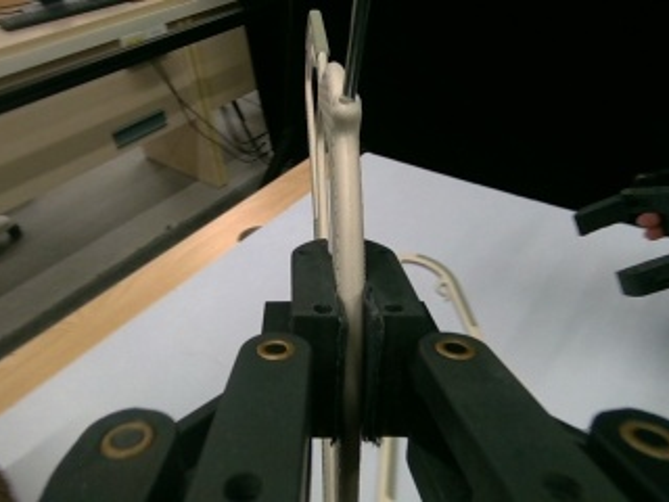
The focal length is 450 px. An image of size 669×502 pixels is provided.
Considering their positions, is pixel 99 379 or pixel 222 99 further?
pixel 222 99

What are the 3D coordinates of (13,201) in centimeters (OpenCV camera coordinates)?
(-95.4, -14.7, 125.3)

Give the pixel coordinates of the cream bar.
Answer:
(348, 239)

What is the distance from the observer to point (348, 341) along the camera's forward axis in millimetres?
84

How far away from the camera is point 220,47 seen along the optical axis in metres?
1.60

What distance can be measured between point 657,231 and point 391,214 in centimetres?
29.5

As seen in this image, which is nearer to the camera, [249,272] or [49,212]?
[249,272]

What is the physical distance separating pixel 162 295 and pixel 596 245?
51.4cm

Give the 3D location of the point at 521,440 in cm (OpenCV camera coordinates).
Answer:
(2.1, 2.1, 5.3)

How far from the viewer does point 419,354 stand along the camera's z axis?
0.07 m

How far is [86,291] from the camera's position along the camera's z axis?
55.06 inches

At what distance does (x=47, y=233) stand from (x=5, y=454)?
5.116 feet

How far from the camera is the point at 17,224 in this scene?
165.3 cm

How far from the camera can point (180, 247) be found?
0.61 m

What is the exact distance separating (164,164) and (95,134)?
661 millimetres

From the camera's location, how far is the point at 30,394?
1.364 feet

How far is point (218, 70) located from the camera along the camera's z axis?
1.64 meters

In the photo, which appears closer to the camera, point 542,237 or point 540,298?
point 540,298
